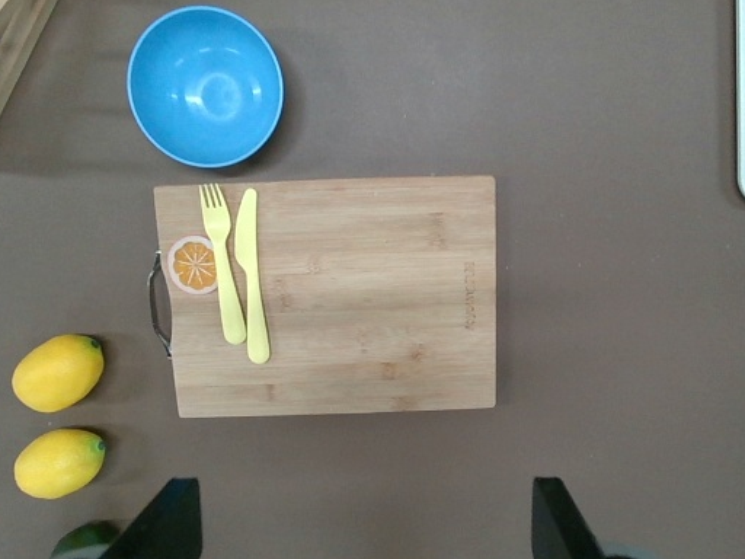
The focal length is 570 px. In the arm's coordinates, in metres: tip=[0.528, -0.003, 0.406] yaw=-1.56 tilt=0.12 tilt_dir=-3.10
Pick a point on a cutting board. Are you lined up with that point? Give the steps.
Cutting board: pixel (377, 267)
Spot straight below the gripper: (390, 255)
Error right in the picture ≈ -0.013 m
Error up in the picture ≈ -0.011 m
Picture right, in the arm's axes = (cos(yaw), sin(yaw)) = (cos(-1.56), sin(-1.56)) = (0.011, -1.000)
Picture up, in the arm's axes = (-sin(yaw), cos(yaw)) = (1.000, 0.011)
Move = error right * picture right + error up * picture up = -0.013 * (0.011, -1.000) + (-0.011) * (1.000, 0.011) = (-0.011, 0.013) m
New position = tip + move = (0.528, -0.003) + (-0.011, 0.013) = (0.517, 0.010) m
Distance to move = sqrt((-0.011)^2 + 0.013^2) = 0.017 m
Lined up (within 0.02 m)? 0.017 < 0.02, so yes
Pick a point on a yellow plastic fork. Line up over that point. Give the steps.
Yellow plastic fork: pixel (216, 213)
Spot straight below the gripper: (390, 255)
Error right in the picture ≈ -0.166 m
Error up in the picture ≈ 0.046 m
Picture right, in the arm's axes = (cos(yaw), sin(yaw)) = (cos(-1.56), sin(-1.56)) = (0.011, -1.000)
Picture up, in the arm's axes = (-sin(yaw), cos(yaw)) = (1.000, 0.011)
Move = error right * picture right + error up * picture up = -0.166 * (0.011, -1.000) + 0.046 * (1.000, 0.011) = (0.044, 0.167) m
New position = tip + move = (0.528, -0.003) + (0.044, 0.167) = (0.572, 0.164) m
Distance to move = sqrt(0.044^2 + 0.167^2) = 0.173 m
Lined up to begin with (within 0.02 m)? 0.173 >= 0.02, so no
